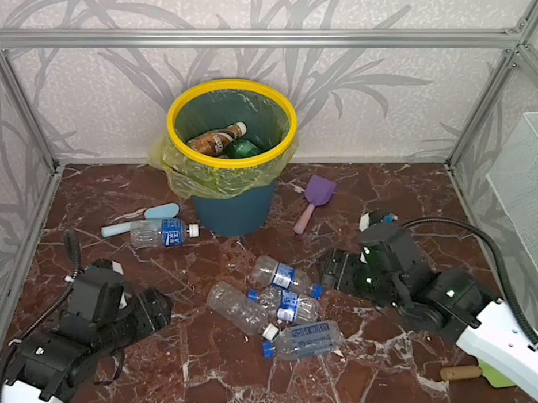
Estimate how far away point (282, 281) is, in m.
0.94
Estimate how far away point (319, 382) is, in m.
0.84
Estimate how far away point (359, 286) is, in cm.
66.1
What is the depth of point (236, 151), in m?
1.03
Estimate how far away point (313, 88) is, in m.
1.11
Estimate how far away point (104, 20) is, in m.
0.96
